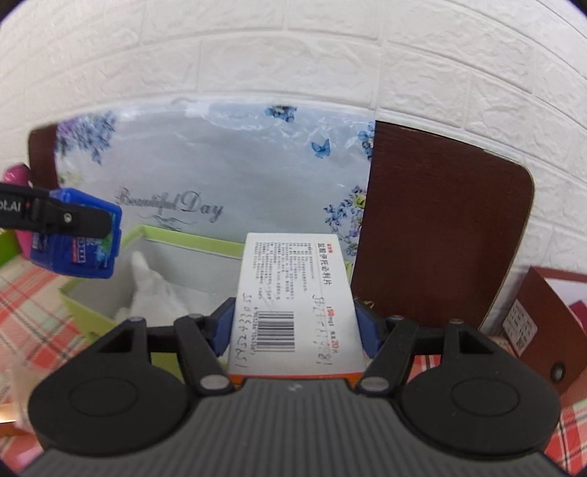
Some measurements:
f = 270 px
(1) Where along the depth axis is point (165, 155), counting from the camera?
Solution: Depth: 11.3 inches.
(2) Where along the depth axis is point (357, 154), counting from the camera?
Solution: Depth: 10.0 inches.
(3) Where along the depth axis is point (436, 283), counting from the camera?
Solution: Depth: 11.6 inches.
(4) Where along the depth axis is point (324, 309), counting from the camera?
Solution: Depth: 5.1 inches.
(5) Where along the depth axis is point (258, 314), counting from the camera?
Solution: Depth: 5.0 inches.
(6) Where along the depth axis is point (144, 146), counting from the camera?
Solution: Depth: 11.3 inches.
